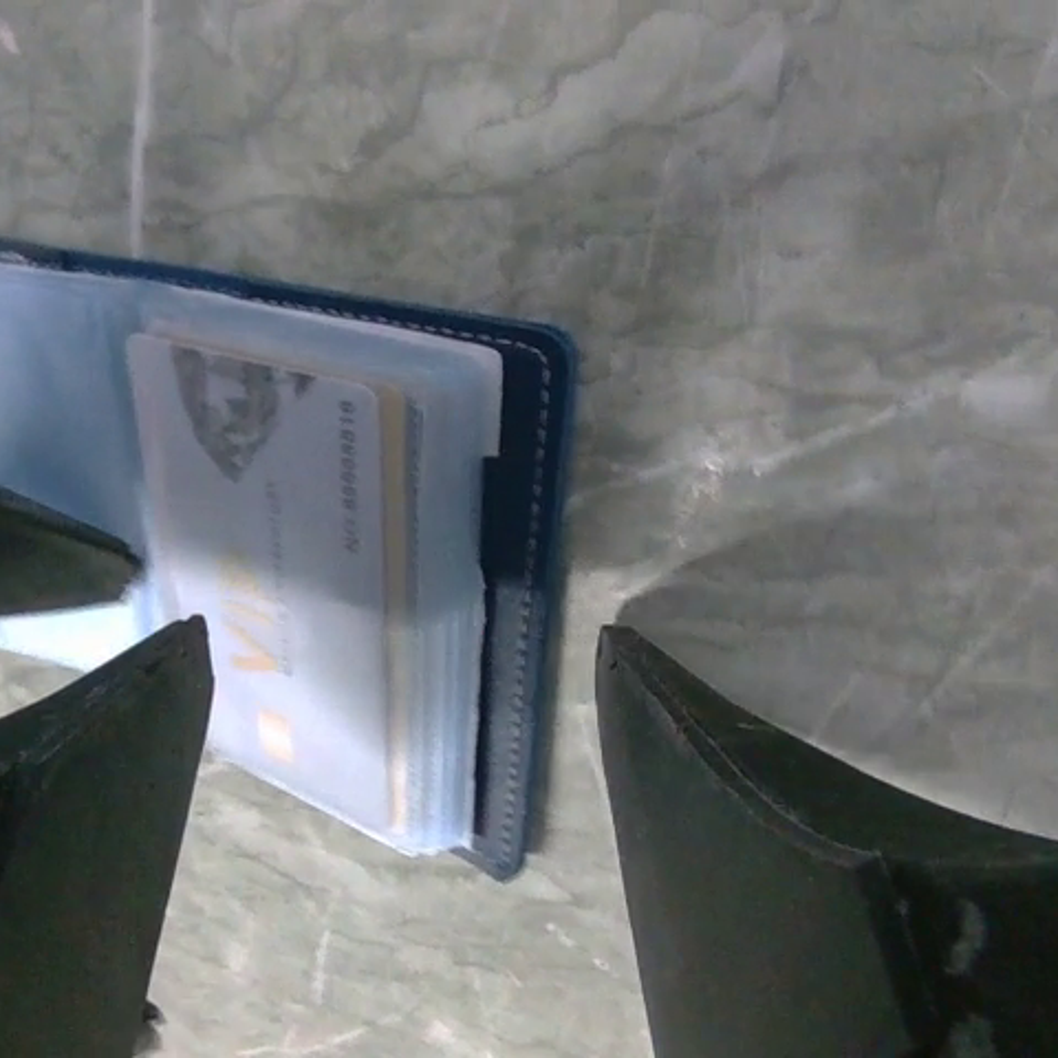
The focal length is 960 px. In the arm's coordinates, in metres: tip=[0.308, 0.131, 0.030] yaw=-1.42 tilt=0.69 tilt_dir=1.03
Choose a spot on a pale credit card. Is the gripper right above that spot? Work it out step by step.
Pale credit card: pixel (258, 430)
Spot straight below the gripper: (418, 629)
Gap right in the image: about -0.029 m
Gap up in the image: about 0.029 m
Image right, in the arm's axes = (cos(yaw), sin(yaw)) = (cos(-1.42), sin(-1.42)) = (0.150, -0.989)
Image up, in the arm's axes = (-sin(yaw), cos(yaw)) = (0.989, 0.150)
Move = gap right * image right + gap up * image up = -0.029 * (0.150, -0.989) + 0.029 * (0.989, 0.150) = (0.024, 0.033) m
Target = tip + move = (0.308, 0.131) + (0.024, 0.033) = (0.332, 0.164) m
Length of the move = sqrt(0.024^2 + 0.033^2) = 0.041 m
Lined up (within 0.02 m)? 0.041 >= 0.02, so no
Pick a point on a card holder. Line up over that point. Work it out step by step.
Card holder: pixel (525, 472)
Spot straight below the gripper: (418, 629)
Gap right in the image: about 0.012 m
Gap up in the image: about 0.025 m
Image right, in the arm's axes = (cos(yaw), sin(yaw)) = (cos(-1.42), sin(-1.42)) = (0.150, -0.989)
Image up, in the arm's axes = (-sin(yaw), cos(yaw)) = (0.989, 0.150)
Move = gap right * image right + gap up * image up = 0.012 * (0.150, -0.989) + 0.025 * (0.989, 0.150) = (0.027, -0.008) m
Target = tip + move = (0.308, 0.131) + (0.027, -0.008) = (0.335, 0.123) m
Length of the move = sqrt(0.027^2 + (-0.008)^2) = 0.028 m
Lined up to begin with (within 0.02 m)? 0.028 >= 0.02, so no
